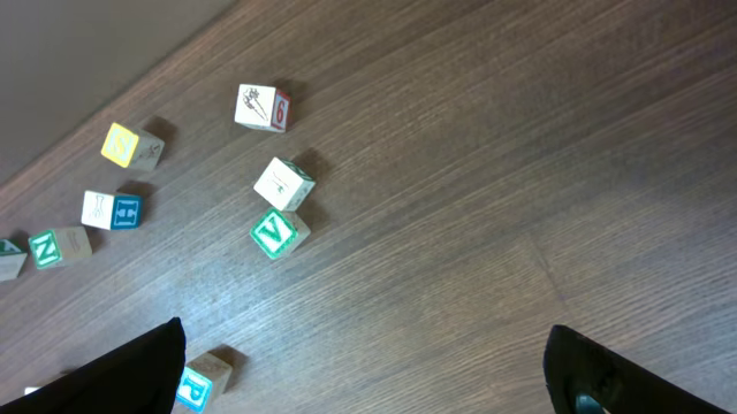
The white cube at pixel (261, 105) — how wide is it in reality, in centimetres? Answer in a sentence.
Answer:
A gripper closing on the white cube at pixel (261, 105) needs an opening of about 4.0 cm.
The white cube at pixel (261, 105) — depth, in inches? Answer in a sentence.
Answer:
From the lens, the white cube at pixel (261, 105) is about 11.1 in away.
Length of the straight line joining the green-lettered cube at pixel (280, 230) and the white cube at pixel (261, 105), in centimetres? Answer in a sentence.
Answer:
Measured in 3D, the distance from the green-lettered cube at pixel (280, 230) to the white cube at pixel (261, 105) is 9.5 cm.
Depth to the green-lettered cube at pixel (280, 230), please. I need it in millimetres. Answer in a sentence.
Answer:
The estimated depth of the green-lettered cube at pixel (280, 230) from the camera is 279 mm.
